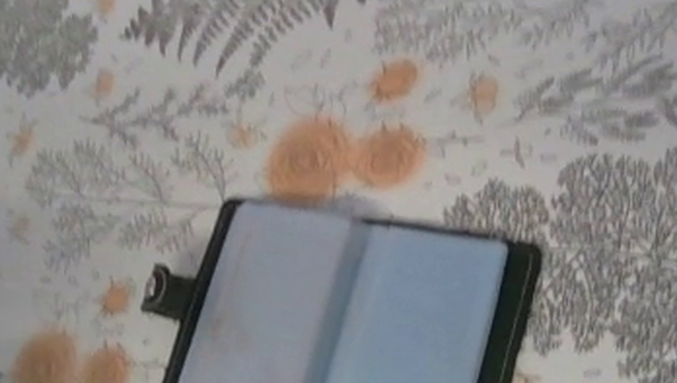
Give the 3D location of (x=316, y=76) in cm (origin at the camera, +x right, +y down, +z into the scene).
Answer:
(-1.1, -5.5, 41.6)

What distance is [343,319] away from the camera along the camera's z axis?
34.6 centimetres

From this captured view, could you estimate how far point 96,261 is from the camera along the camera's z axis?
0.433 meters

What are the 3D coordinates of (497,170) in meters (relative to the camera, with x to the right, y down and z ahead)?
(0.067, -0.008, 0.352)

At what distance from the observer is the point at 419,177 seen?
1.206 feet

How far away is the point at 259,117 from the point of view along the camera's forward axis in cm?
42.2

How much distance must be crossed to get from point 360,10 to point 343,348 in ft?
0.565

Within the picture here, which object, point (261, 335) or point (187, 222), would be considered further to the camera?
point (187, 222)

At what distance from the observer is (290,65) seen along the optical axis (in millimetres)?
426

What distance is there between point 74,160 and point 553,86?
0.867 ft

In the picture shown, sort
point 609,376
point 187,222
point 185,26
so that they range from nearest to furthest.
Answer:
point 609,376
point 187,222
point 185,26

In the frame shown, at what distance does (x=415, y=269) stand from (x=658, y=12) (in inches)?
5.72

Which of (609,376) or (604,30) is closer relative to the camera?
(609,376)

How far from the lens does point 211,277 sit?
391mm

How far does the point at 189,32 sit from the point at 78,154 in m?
0.091

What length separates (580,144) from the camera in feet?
1.116

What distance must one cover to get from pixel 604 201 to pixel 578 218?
1.2 centimetres

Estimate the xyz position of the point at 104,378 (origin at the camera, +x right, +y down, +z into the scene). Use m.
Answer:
(-0.114, 0.091, 0.402)

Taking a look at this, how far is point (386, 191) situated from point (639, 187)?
4.23 inches

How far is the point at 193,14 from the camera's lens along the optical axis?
0.472 metres

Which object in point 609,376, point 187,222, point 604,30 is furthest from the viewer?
point 187,222

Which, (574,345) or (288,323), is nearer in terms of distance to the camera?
(574,345)

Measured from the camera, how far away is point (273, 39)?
1.437 feet
